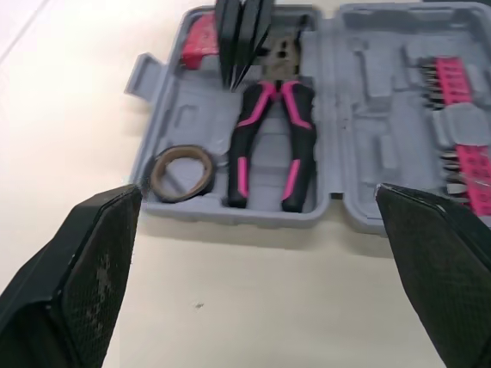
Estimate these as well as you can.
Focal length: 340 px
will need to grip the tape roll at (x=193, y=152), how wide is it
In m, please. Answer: I'd put it at 0.042m.
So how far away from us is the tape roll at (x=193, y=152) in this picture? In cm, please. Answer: Maybe 22.1cm.
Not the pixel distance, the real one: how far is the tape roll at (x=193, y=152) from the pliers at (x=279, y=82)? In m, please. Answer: Roughly 0.083m.
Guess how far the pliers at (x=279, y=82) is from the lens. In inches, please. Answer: The camera is 9.7in from the pliers at (x=279, y=82).
